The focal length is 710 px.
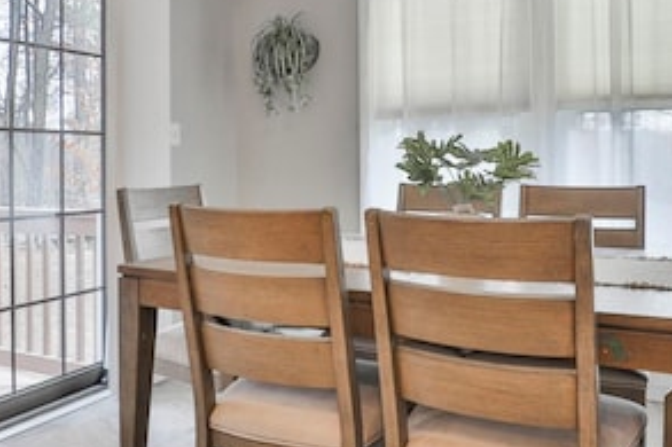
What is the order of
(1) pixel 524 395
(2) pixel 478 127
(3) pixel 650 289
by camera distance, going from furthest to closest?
(2) pixel 478 127 > (3) pixel 650 289 > (1) pixel 524 395

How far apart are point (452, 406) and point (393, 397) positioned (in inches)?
5.4

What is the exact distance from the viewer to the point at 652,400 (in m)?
3.43

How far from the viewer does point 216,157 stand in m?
4.19

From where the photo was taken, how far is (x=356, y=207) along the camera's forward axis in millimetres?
4026

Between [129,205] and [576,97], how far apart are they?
86.3 inches

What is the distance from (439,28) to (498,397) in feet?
8.50

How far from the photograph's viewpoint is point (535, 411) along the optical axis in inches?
57.3

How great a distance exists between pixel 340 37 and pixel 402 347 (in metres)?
2.75

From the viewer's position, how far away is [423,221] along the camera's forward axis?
4.58ft

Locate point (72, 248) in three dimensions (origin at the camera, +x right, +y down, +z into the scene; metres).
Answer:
(-1.25, 0.11, 3.30)

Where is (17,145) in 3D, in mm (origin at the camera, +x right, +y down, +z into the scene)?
(-1388, -342, 2996)

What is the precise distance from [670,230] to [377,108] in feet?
5.05

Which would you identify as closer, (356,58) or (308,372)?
(308,372)

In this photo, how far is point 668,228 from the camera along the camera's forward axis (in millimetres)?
3282

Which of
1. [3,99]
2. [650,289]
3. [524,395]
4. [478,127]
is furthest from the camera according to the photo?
[478,127]

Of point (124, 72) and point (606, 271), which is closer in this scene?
point (606, 271)

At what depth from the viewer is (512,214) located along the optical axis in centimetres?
351

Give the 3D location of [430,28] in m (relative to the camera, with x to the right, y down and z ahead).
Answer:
(0.49, -1.03, 3.68)

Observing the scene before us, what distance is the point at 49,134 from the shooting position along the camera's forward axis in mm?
3149

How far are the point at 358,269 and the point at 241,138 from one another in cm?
249

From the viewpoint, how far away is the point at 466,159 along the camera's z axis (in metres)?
2.17

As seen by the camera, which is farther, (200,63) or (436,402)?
(200,63)
